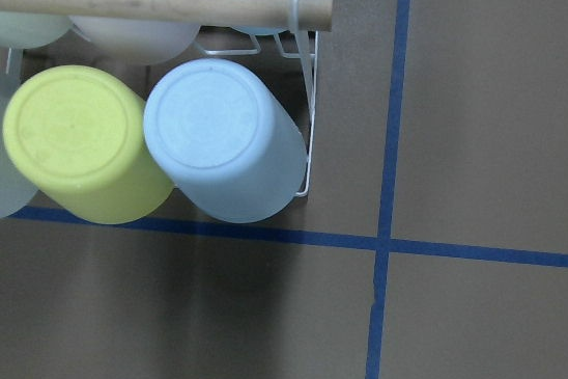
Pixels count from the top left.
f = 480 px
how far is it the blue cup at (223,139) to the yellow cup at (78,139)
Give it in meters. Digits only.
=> 0.063
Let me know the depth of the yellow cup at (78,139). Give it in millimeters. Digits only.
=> 208
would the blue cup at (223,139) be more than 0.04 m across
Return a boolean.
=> True
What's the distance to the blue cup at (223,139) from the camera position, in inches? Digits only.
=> 8.1
